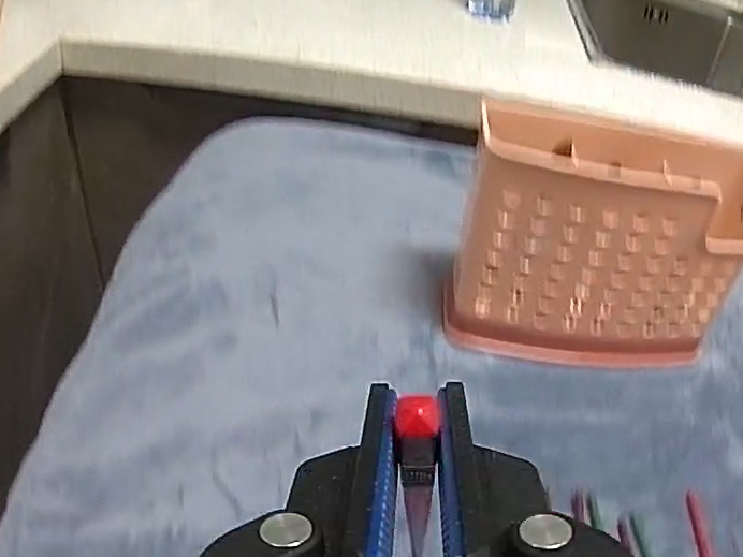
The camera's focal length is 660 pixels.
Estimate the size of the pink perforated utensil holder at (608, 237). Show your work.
Real size ≈ 15.8 cm
Edge pixels: (582, 363), (628, 125)
Apparent size = √((628 − 582)² + (363 − 125)²) = 242 px
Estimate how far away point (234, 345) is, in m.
0.400
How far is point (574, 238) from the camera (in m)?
0.367
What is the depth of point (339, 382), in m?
0.387
